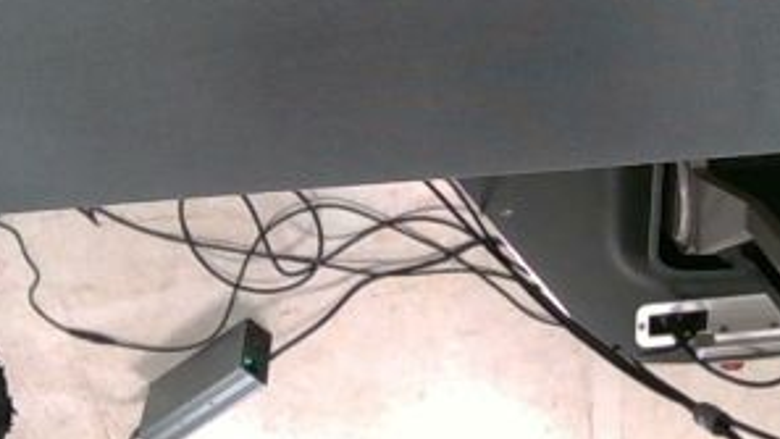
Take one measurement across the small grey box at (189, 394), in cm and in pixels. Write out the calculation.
Physical span ≈ 22.9 cm
Opposite edges: (140, 428), (269, 342)
Span in pixels = √((269 − 140)² + (428 − 342)²) = 155 px
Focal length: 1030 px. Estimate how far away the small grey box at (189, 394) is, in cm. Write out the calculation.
Distance from the camera = focal length × physical span ÷ span in pixels = 1030 × 22.9 ÷ 155 = 152.2 cm
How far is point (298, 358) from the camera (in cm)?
146.9
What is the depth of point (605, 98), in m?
0.23
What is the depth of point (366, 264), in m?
1.38
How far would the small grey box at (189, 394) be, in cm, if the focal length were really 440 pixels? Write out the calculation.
Distance from the camera = focal length × physical span ÷ span in pixels = 440 × 22.9 ÷ 155 = 65.0 cm
